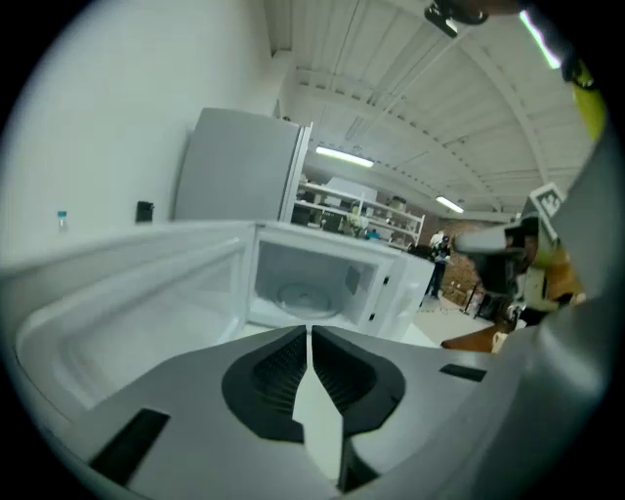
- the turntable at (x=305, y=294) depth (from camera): 18.4 in
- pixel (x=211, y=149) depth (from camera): 19.9 in
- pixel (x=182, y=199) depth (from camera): 20.6 in
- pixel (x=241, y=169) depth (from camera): 22.2 in
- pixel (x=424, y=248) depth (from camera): 105.7 in
